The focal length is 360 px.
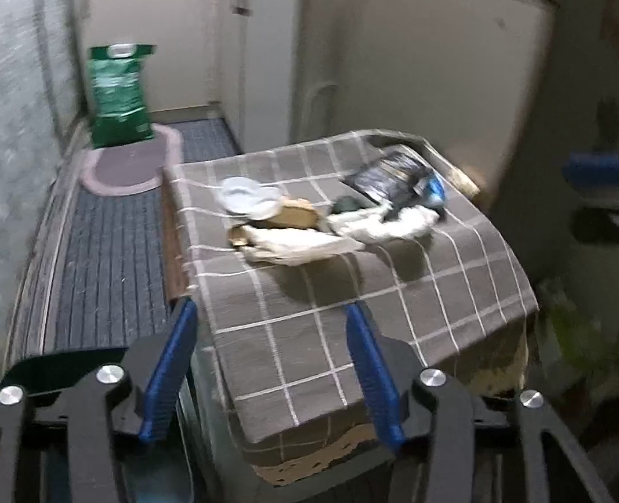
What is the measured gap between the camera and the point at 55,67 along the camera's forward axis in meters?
0.867

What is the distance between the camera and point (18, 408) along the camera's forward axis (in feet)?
0.176

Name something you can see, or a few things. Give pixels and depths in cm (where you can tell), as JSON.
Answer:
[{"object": "brown crumpled wad", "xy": [296, 214], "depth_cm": 28.8}, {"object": "black packet", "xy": [388, 177], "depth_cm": 30.0}, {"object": "white fridge", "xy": [446, 35], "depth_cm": 34.3}, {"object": "dark teal dustpan", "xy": [52, 368], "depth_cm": 33.5}, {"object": "green bag", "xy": [118, 92], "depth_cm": 114.1}, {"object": "clear plastic cup", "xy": [241, 192]}]

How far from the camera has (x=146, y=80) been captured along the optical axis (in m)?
1.255

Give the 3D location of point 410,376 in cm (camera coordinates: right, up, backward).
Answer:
(2.7, -3.3, -8.7)

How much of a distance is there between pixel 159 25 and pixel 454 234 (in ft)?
4.595

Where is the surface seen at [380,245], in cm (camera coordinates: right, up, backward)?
(5.3, 0.4, -26.3)

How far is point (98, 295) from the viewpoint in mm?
733

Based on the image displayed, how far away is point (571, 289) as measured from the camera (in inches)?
23.85

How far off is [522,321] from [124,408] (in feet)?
1.203

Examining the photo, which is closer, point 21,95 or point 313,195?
point 313,195

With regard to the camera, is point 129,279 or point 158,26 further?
point 158,26

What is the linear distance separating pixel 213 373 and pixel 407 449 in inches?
6.09

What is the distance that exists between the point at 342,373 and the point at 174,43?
1.456m

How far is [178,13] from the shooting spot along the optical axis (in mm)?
1113

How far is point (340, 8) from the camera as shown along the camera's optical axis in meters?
0.547

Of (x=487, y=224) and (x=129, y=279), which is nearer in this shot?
(x=487, y=224)

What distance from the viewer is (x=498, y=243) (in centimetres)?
29.5
